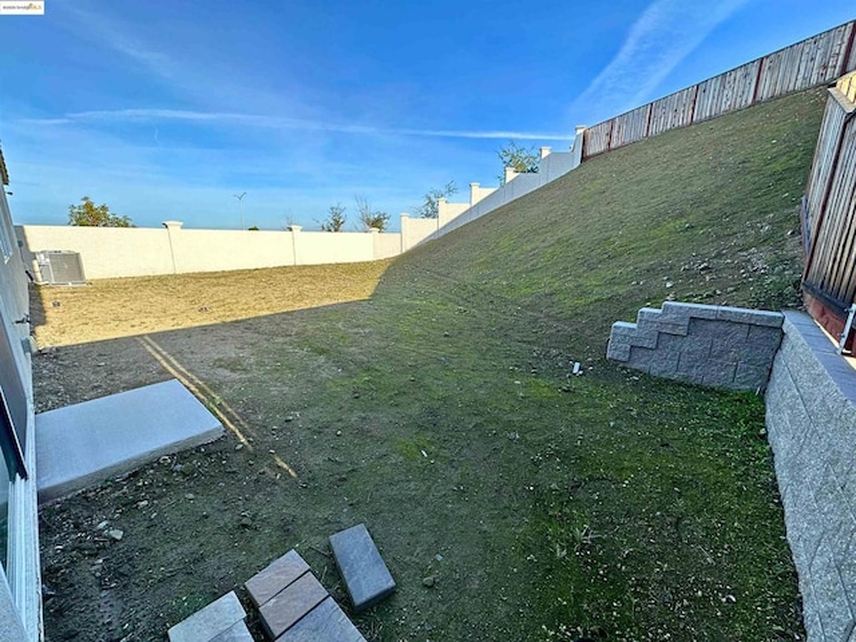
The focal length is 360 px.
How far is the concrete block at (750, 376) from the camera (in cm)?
315.4
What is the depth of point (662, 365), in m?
3.61
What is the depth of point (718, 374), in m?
3.30
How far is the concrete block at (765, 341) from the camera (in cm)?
305.2
